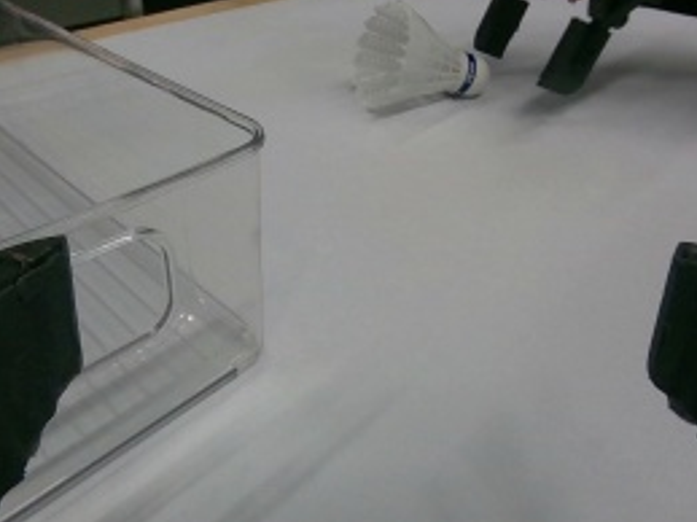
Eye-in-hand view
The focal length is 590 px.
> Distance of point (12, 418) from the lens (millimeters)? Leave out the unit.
69
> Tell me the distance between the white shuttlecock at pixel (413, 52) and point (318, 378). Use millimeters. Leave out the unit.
218
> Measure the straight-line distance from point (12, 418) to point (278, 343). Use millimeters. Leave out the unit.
128
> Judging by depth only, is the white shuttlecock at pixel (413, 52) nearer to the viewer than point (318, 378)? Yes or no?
No.
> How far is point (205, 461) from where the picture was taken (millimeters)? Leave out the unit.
159
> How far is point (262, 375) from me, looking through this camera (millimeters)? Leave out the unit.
185
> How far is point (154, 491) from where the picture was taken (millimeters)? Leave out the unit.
151
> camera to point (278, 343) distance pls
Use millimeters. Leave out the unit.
196
